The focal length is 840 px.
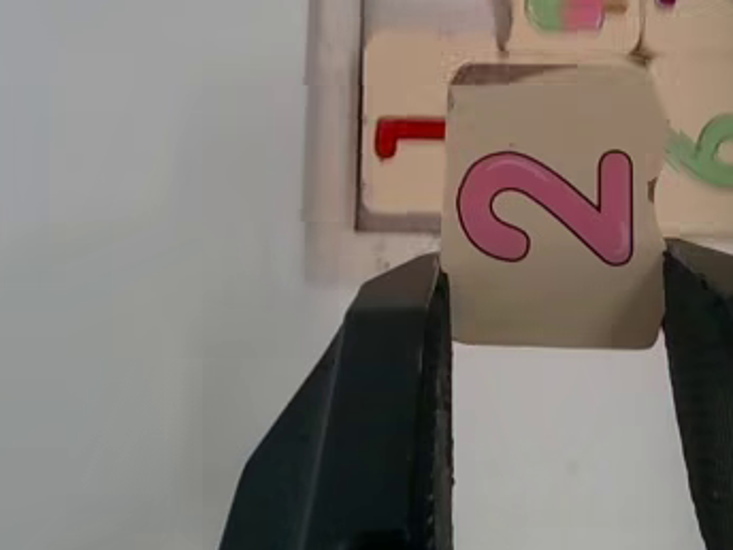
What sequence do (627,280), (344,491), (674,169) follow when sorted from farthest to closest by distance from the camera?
1. (674,169)
2. (627,280)
3. (344,491)

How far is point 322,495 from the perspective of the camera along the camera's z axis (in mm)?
65

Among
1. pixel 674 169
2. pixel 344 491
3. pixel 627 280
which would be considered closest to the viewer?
pixel 344 491

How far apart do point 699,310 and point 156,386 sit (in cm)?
11.9

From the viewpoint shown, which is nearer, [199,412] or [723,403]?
[723,403]

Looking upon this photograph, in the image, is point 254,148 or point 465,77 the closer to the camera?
point 465,77

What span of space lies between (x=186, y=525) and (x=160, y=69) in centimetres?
9.0

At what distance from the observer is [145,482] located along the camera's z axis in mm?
175

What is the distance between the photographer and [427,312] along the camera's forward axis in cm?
8.2

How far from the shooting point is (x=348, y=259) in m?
0.169

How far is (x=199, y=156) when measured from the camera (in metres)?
0.171

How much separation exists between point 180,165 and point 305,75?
0.101 ft

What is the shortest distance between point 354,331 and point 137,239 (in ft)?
0.339

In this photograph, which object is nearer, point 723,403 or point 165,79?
point 723,403

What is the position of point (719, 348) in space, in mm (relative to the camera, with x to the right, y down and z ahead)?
(33, 7, 77)

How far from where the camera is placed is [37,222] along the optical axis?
17.4cm

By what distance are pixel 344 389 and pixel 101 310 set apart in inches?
4.42

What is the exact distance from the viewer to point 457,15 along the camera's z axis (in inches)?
6.43

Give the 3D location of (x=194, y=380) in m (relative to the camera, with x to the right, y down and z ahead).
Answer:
(-0.033, 0.020, 0.173)

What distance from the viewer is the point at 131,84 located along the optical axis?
6.76 inches

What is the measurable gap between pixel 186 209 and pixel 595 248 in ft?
0.327

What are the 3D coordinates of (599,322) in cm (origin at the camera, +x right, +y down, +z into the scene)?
(2.7, 0.6, 9.6)

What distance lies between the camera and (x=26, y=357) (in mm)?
176
